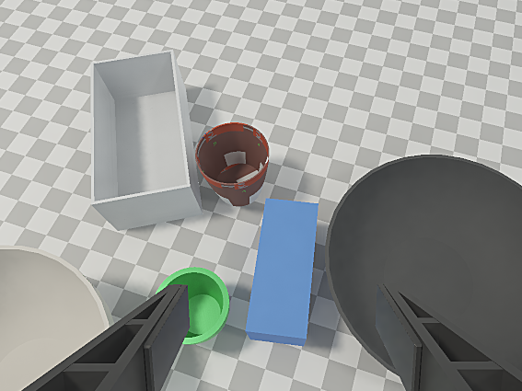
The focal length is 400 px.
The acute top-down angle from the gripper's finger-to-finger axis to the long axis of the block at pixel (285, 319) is 83°.
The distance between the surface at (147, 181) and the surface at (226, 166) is 8.2 cm.
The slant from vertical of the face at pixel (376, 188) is 28°.
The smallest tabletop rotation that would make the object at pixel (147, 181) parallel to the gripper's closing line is 78°.
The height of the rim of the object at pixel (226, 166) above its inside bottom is 5.5 cm.
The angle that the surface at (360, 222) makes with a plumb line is 45°.
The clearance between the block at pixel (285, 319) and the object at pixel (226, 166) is 1.6 cm.
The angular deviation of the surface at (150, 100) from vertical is 90°.
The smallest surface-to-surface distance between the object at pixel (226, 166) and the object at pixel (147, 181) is 0.9 cm.
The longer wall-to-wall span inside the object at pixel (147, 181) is 15.8 cm.
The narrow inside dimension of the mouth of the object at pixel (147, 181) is 7.8 cm.
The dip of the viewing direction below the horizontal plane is 62°.
